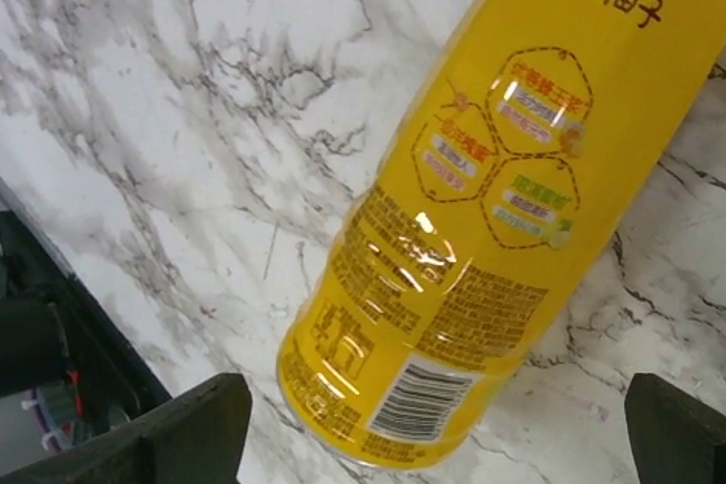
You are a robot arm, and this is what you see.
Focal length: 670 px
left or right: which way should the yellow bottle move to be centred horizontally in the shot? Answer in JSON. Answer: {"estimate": "left"}
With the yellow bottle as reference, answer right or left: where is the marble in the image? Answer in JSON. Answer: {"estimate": "left"}
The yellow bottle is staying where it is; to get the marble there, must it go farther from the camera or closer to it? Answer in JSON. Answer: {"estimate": "closer"}
